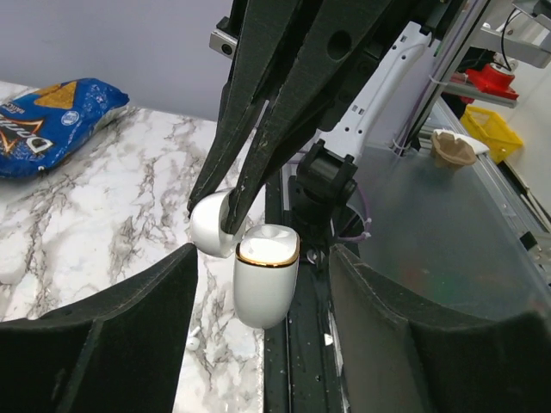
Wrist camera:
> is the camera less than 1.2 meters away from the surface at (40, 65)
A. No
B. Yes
B. Yes
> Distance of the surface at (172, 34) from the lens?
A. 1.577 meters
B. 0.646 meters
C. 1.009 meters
B. 0.646 meters
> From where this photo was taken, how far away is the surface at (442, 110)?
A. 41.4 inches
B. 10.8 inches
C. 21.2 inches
A. 41.4 inches
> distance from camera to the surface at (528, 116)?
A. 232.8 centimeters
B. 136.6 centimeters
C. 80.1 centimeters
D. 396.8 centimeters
A. 232.8 centimeters
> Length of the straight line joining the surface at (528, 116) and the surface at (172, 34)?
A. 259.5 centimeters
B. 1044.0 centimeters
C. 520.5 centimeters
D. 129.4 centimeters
A. 259.5 centimeters
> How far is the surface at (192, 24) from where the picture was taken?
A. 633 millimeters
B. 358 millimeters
A. 633 millimeters
